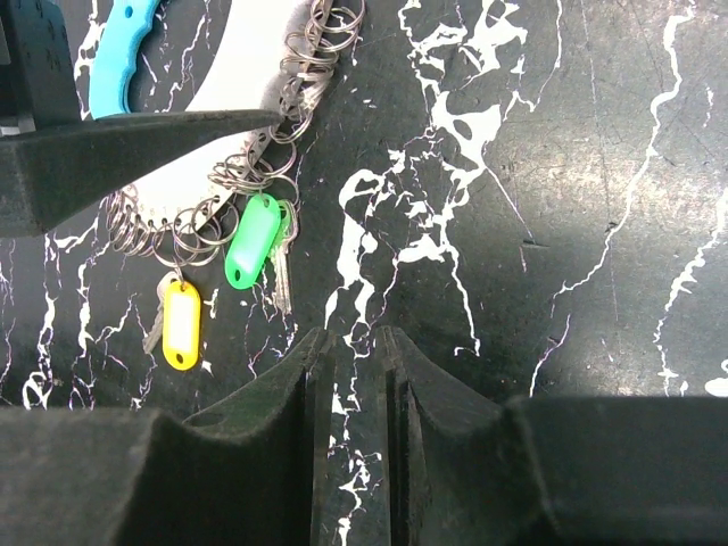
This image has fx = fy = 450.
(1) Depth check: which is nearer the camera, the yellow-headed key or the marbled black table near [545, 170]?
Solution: The marbled black table.
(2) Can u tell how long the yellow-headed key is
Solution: ~4.8 cm.
